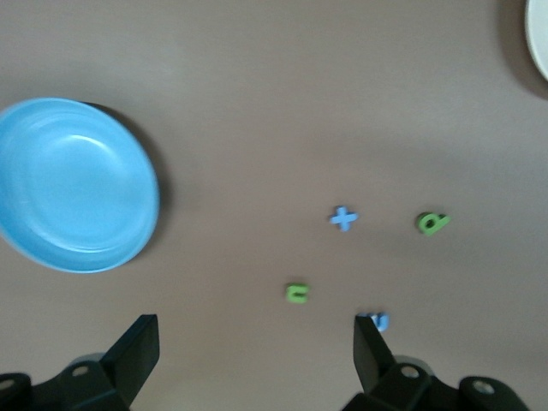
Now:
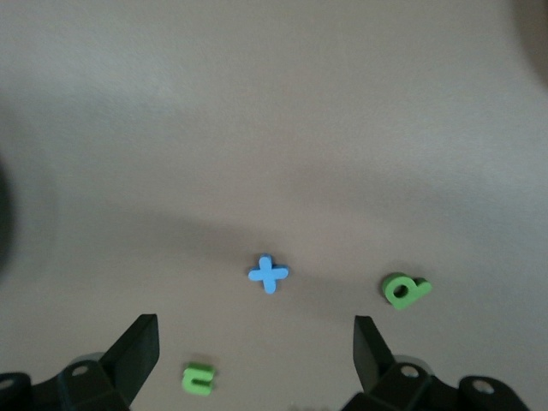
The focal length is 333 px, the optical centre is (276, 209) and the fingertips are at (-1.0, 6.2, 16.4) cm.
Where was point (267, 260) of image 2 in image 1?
[343, 209]
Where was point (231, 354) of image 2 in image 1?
[318, 275]
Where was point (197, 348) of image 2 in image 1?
[294, 273]
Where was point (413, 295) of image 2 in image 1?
[438, 225]
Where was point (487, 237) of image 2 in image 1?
[484, 183]
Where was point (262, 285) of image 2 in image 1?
[338, 226]
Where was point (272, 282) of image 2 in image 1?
[346, 223]
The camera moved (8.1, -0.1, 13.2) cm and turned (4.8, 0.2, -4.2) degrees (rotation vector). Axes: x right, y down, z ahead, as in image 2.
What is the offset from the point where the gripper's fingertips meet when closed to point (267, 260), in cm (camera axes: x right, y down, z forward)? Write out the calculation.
Same point in image 1: (343, 209)
Lens distortion: small
Without the rotation = (343, 209) rotated by (-4.8, -0.2, 4.2) degrees = (341, 242)
Parallax in x = 341 - 267 = 74 px
Pixels from centre = 341 - 276 = 65 px
Depth = (focal length * move right - pixels from centre * move ahead) / parallax = (333 * 8.1 - 65 * 13.2) / 74 = (2697.3 - 858) / 74 = 1839.3 / 74 = 24.9 cm
Right of the camera = (x - centre x) * depth / focal length = (267 - 276) * 24.9 / 333 = -0.7 cm
Down from the camera = (y - centre y) * depth / focal length = (260 - 209) * 24.9 / 333 = 3.8 cm
From the fingertips = (right, down, depth) - fingertips = (-0.7, 3.8, 24.9) - (-1.0, 6.2, 16.4) = (0.3, -2.4, 8.5) cm
If I closed now, would that point be between the fingertips? no
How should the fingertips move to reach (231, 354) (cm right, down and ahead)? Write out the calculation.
Same point in image 1: (318, 275)
Lens distortion: small
Without the rotation = (318, 275) rotated by (-4.8, -0.2, 4.2) degrees = (312, 307)
Parallax in x = 312 - 231 = 81 px
Pixels from centre = 312 - 276 = 36 px
Depth = (focal length * move right - pixels from centre * move ahead) / parallax = (333 * 8.1 - 36 * 13.2) / 81 = (2697.3 - 475.2) / 81 = 2222.1 / 81 = 27.4 cm
Right of the camera ~ -3.7 cm
Down from the camera ~ 12.1 cm
From the fingertips = (right, down, depth) - fingertips = (-3.7, 12.1, 27.4) - (-1.0, 6.2, 16.4) = (-2.7, 5.9, 11.0) cm
If I closed now, would that point be between the fingertips? no
